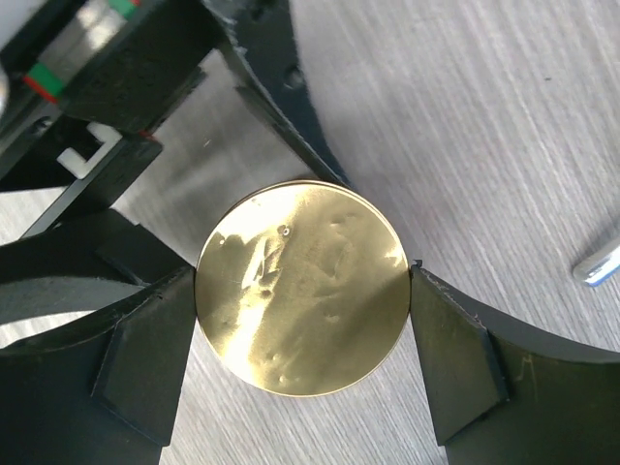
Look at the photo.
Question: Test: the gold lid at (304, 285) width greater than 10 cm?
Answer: No.

